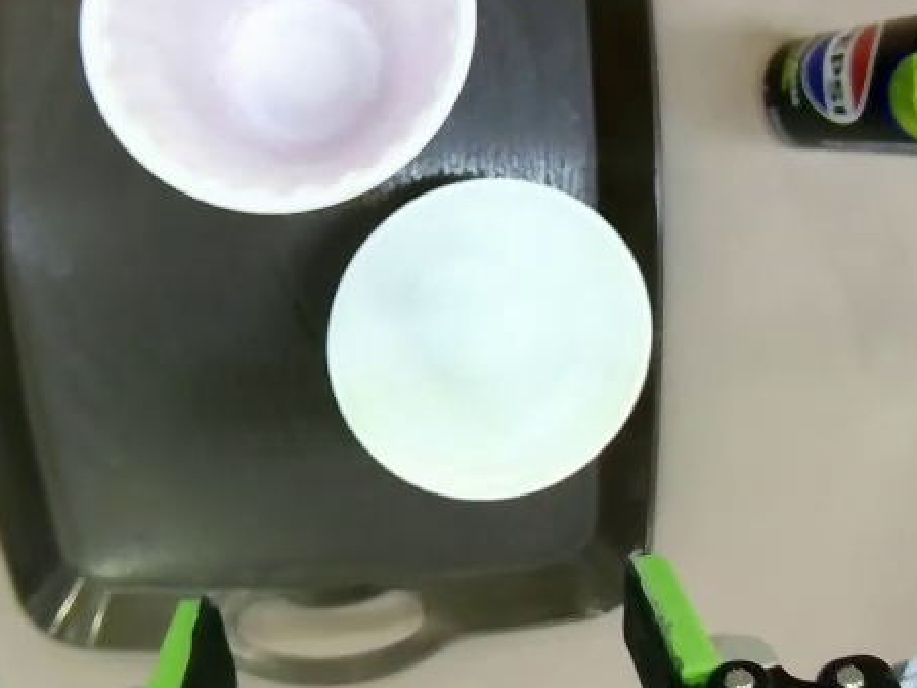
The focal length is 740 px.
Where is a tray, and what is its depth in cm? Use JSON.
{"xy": [168, 451], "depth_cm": 29.4}
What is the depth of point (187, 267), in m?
0.281
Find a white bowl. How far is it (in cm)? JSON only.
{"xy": [492, 338], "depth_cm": 28.6}
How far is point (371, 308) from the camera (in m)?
0.276
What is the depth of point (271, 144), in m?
0.258
